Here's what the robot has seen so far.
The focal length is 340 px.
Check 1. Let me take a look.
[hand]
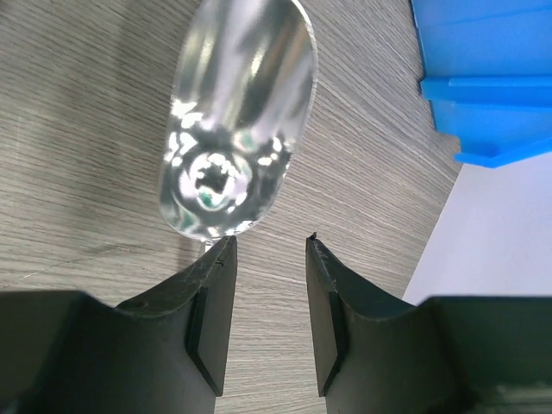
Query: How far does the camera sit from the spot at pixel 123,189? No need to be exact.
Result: 17 centimetres
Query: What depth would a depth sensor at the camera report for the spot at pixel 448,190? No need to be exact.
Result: 34 centimetres
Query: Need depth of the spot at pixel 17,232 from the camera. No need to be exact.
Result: 15 centimetres
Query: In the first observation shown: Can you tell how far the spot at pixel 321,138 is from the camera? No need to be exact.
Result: 23 centimetres
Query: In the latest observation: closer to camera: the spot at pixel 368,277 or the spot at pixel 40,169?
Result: The spot at pixel 40,169
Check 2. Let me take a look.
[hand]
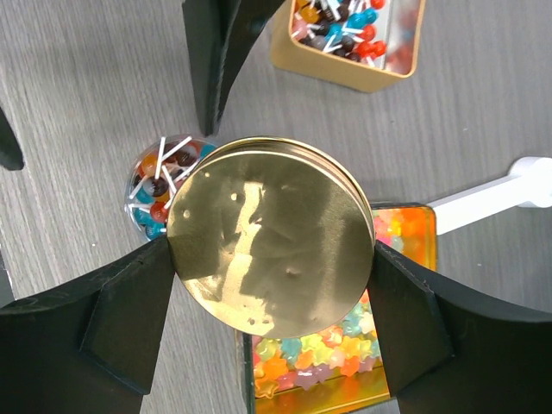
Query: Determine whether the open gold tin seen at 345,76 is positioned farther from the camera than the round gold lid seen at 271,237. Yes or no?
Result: Yes
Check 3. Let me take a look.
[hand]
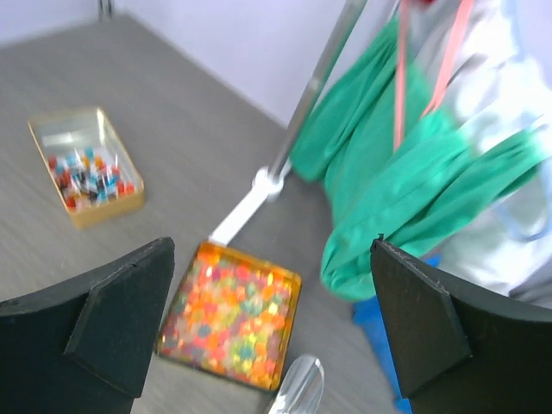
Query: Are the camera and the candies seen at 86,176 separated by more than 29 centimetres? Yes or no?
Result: Yes
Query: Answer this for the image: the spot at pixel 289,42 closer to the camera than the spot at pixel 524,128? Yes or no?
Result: No
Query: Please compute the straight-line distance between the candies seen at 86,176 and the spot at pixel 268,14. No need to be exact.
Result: 45 centimetres
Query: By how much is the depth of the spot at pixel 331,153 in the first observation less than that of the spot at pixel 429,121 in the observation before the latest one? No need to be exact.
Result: 11 centimetres
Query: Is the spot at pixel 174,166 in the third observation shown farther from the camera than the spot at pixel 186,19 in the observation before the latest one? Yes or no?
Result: Yes
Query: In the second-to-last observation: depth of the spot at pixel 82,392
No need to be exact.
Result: 8 centimetres
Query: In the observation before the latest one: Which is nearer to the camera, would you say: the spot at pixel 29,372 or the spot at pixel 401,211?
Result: The spot at pixel 29,372
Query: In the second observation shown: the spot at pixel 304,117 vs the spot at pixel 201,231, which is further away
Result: The spot at pixel 304,117
